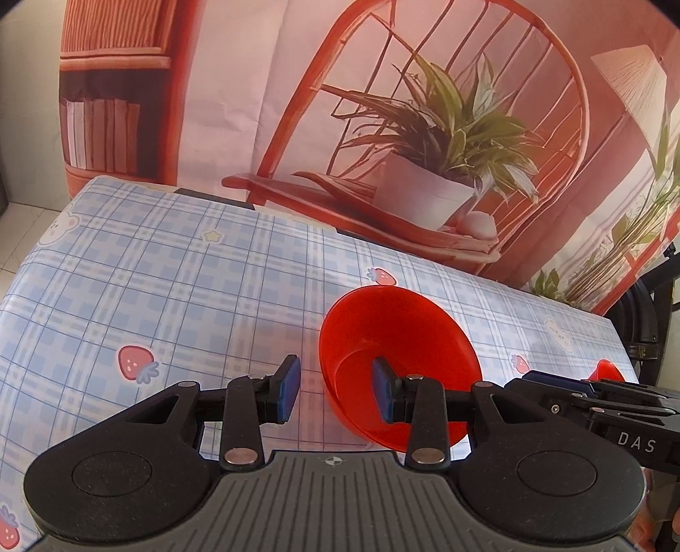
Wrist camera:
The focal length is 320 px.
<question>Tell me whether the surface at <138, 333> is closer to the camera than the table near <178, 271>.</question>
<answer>Yes</answer>
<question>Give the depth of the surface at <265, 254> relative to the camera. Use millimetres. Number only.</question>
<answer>272</answer>
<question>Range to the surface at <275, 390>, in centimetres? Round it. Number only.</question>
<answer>10</answer>
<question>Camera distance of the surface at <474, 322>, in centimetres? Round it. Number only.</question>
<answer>31</answer>
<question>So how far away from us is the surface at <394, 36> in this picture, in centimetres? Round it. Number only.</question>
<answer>24</answer>
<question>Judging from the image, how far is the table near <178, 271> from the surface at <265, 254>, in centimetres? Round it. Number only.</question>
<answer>8</answer>
